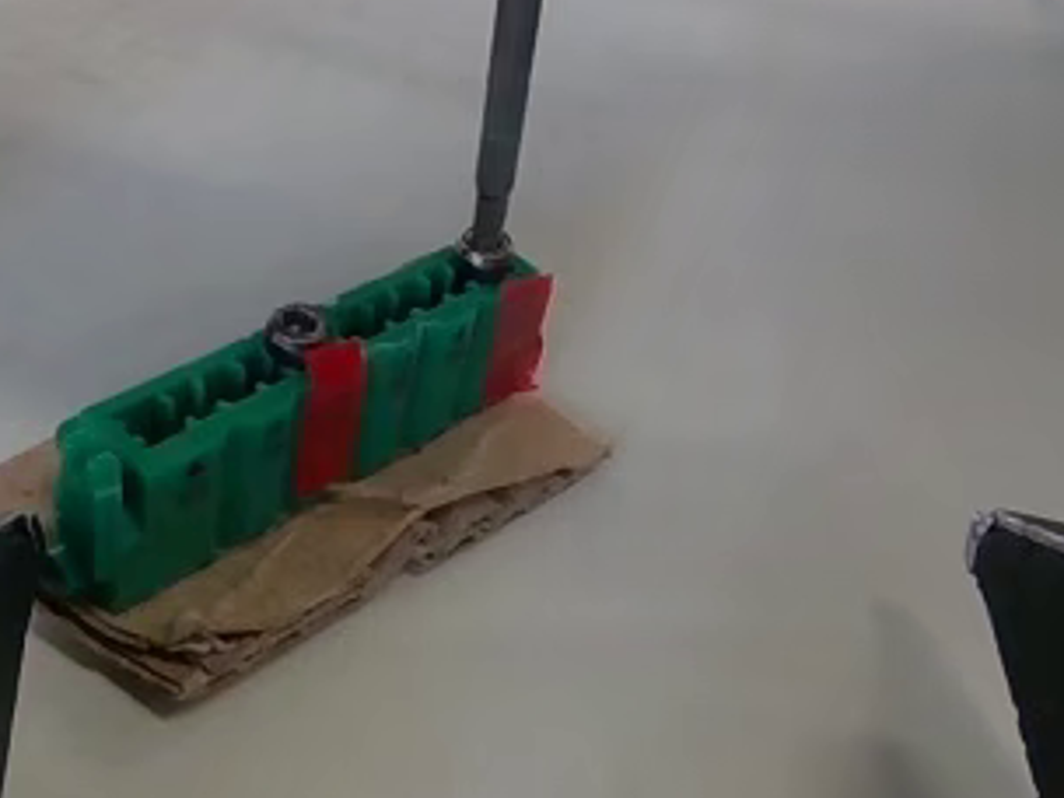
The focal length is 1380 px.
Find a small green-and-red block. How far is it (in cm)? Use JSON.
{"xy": [204, 456], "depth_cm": 10.1}
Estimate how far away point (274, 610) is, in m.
0.106
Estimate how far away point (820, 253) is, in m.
0.152
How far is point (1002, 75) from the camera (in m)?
0.187
